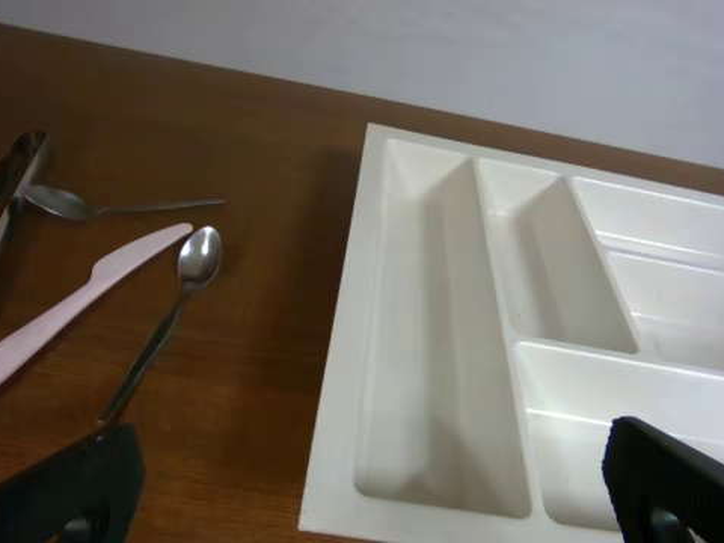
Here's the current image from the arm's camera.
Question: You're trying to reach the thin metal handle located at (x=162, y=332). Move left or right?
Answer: Left.

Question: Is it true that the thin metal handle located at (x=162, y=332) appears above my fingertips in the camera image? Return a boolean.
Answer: True.

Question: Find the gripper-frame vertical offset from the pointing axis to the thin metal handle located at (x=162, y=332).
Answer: 3.2 inches down.

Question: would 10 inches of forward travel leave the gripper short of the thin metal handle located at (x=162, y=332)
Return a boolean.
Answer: False

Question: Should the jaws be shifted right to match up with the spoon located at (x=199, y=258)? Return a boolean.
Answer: False

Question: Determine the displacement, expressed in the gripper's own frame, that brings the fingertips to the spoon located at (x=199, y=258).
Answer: 4.4 inches left, 2.2 inches down, 8.2 inches forward.

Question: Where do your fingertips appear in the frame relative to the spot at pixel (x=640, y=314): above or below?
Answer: Below.

